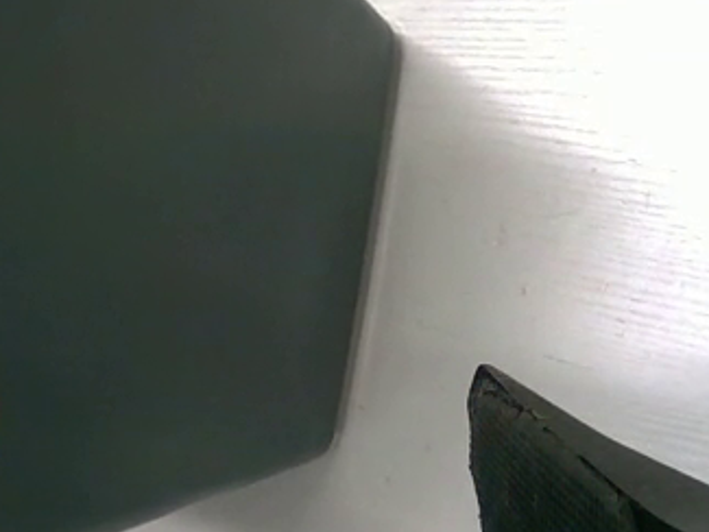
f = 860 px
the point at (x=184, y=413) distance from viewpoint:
277 millimeters
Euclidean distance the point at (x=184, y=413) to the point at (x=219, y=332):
31 millimeters
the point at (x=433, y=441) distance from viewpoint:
382 millimeters
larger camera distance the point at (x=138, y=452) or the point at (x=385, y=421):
the point at (x=385, y=421)
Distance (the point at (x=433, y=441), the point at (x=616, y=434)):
77 millimeters
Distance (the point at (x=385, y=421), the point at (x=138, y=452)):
158 millimeters
